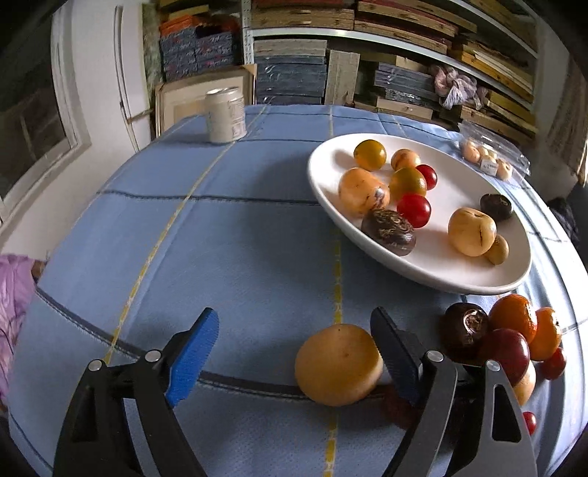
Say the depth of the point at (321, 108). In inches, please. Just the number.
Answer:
18.1
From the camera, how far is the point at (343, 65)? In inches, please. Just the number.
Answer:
35.3
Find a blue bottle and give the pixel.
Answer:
no blue bottle in view
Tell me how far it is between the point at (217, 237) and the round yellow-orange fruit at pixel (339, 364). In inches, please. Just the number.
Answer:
5.5
